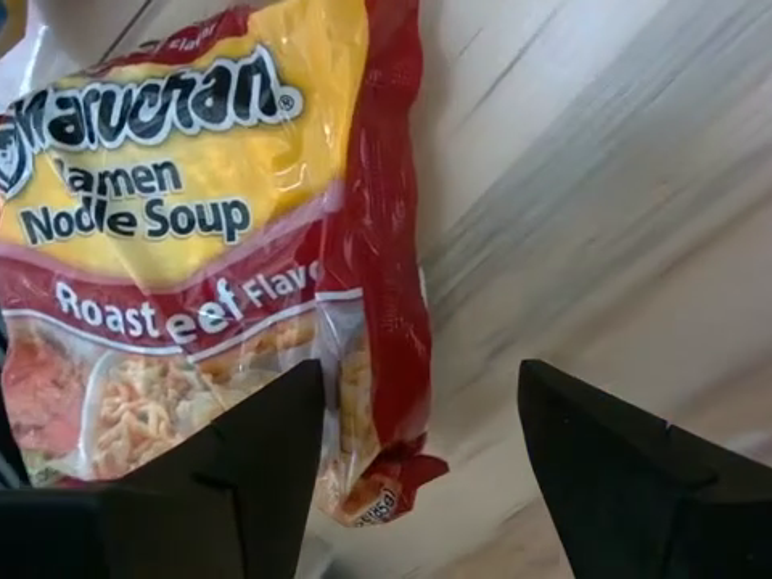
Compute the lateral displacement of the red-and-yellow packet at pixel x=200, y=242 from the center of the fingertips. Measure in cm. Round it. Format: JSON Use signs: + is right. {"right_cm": -5}
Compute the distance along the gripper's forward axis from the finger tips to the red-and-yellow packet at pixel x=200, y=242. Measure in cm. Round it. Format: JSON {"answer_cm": 1}
